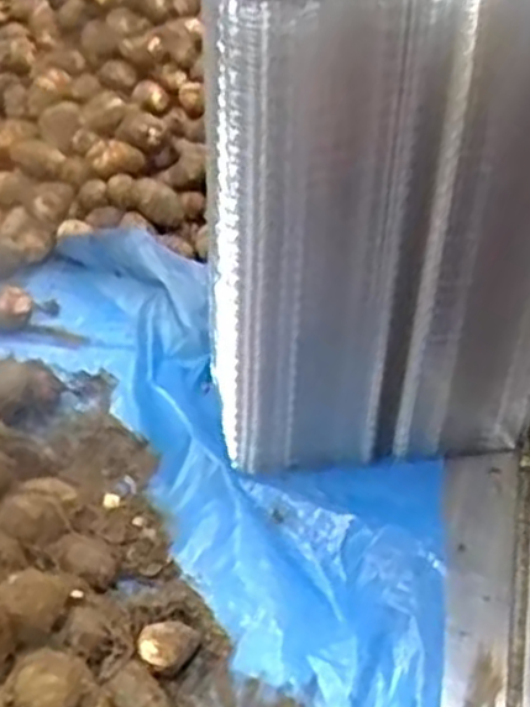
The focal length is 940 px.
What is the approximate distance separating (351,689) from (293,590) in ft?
0.283

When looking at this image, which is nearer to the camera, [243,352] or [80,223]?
[243,352]

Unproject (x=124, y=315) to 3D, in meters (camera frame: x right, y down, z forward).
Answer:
(-0.141, -0.037, 0.943)

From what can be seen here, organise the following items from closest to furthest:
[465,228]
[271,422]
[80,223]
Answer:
1. [465,228]
2. [271,422]
3. [80,223]

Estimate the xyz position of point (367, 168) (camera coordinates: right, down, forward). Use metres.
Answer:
(0.068, -0.123, 0.638)

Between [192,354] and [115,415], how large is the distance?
0.096 m

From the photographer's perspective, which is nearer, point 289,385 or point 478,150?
point 478,150

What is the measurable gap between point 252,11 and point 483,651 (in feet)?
1.482

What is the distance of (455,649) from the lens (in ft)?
2.169

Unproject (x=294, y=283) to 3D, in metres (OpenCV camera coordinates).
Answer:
(0.021, -0.049, 0.679)

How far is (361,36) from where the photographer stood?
587 mm

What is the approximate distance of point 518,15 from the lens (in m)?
0.645

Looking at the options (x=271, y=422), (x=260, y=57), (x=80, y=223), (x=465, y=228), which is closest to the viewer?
(x=260, y=57)

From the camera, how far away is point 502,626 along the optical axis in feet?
2.200

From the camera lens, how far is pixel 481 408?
0.782 metres

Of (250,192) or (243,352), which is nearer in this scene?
(250,192)

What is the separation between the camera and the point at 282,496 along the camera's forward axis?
755 millimetres

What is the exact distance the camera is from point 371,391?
2.467 feet

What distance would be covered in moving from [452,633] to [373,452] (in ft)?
0.554

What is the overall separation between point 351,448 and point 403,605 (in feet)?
0.523

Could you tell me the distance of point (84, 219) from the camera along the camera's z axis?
1.009 m

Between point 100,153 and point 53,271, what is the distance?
132 mm

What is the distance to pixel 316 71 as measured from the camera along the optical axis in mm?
592
